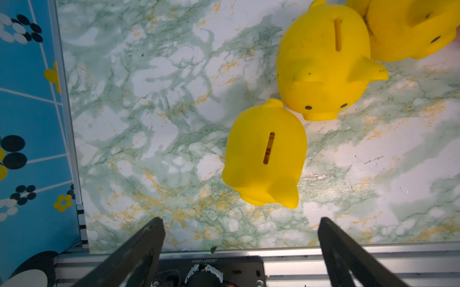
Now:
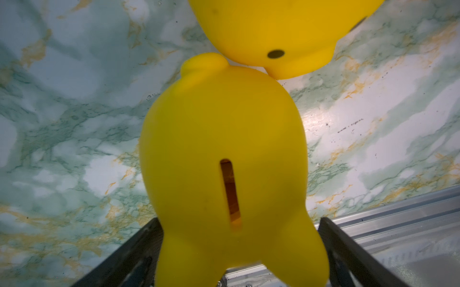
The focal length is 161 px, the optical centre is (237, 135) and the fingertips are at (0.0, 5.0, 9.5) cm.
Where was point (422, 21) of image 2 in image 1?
[415, 98]
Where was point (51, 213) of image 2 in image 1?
[170, 186]
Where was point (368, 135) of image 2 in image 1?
[390, 170]
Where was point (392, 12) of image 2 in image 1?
[393, 92]
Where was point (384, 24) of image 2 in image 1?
[389, 98]
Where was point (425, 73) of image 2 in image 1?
[429, 130]
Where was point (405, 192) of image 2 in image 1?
[441, 233]
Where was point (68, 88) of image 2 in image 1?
[209, 115]
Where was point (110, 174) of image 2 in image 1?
[211, 166]
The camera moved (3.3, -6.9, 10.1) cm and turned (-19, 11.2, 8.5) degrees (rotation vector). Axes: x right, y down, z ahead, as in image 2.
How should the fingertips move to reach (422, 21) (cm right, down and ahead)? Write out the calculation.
Match in image 1: (415, 98)
Lens distortion: small
Corrected for the turn = (415, 98) rotated by (19, -11.2, -8.5) degrees = (367, 23)
Parallax in x = 367 - 422 = -55 px
Pixels from centre = 367 - 237 = 130 px
Depth = (focal length · move right - pixels from centre · move ahead) / parallax = (161 · 3.3 - 130 · 10.1) / (-55) = (531.3 - 1313) / (-55) = -781.7 / (-55) = 14.2 cm
Right of the camera ≈ 16.4 cm
Down from the camera ≈ -9.5 cm
From the fingertips = (right, down, depth) - fingertips = (16.4, -9.5, 14.2) - (0.0, 5.0, 9.5) = (16.4, -14.5, 4.7) cm
Between the fingers? no
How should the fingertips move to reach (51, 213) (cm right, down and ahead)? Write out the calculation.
Match in image 1: (170, 186)
Lens distortion: small
Corrected for the turn = (170, 186) rotated by (19, -11.2, -8.5) degrees = (140, 145)
Parallax in x = 140 - 51 = 89 px
Pixels from centre = 140 - 237 = -97 px
Depth = (focal length · move right - pixels from centre · move ahead) / parallax = (161 · 3.3 - (-97) · 10.1) / 89 = (531.3 - (-979.7)) / 89 = 1511 / 89 = 17.0 cm
Right of the camera ≈ -19.6 cm
Down from the camera ≈ 7.8 cm
From the fingertips = (right, down, depth) - fingertips = (-19.6, 7.8, 17.0) - (0.0, 5.0, 9.5) = (-19.6, 2.8, 7.5) cm
Between the fingers? no
